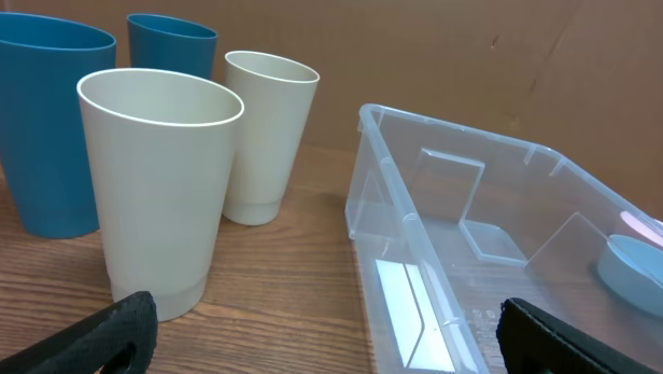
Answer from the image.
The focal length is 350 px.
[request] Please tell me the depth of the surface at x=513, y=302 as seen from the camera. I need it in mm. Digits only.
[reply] 90
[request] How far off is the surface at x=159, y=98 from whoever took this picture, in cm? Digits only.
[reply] 24.2
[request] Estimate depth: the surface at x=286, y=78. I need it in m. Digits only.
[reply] 0.361
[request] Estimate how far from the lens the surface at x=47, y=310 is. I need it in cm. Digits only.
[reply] 24.6
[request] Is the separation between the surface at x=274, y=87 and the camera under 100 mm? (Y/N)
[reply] N
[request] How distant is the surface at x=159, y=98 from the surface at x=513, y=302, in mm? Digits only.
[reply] 243
